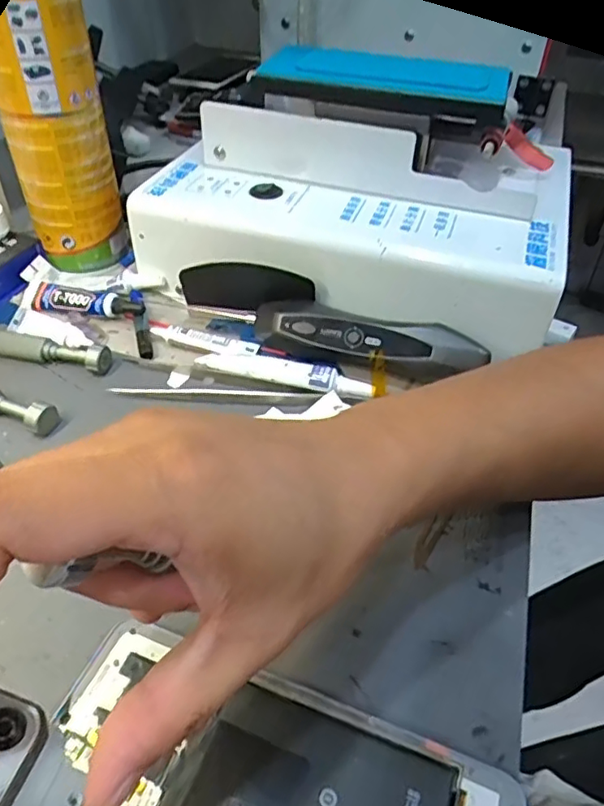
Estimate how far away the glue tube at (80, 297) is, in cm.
40.8
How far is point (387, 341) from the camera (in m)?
0.349
